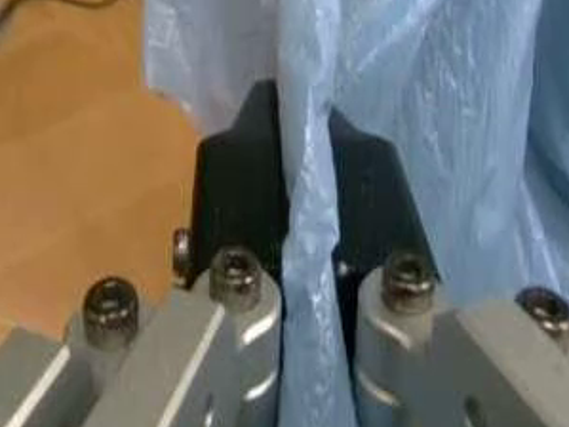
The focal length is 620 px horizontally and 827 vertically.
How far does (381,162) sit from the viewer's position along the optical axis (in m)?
0.106

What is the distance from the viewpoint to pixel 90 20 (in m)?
1.038

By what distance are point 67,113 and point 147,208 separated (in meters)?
0.178

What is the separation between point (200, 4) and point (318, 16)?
0.045m

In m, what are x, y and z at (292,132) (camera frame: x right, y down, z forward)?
(0.001, -0.010, 0.096)

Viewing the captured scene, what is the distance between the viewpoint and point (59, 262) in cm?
87.7

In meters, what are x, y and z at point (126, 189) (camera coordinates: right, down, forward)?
(-0.246, -0.029, 0.949)

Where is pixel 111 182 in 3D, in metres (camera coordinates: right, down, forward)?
(-0.270, -0.037, 0.946)

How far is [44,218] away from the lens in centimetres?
89.2

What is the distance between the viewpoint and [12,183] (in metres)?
0.894

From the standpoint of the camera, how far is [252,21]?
0.123m

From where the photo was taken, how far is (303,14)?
0.093 metres

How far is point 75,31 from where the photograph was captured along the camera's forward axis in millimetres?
1020

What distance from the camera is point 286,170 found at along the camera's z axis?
9.8 centimetres
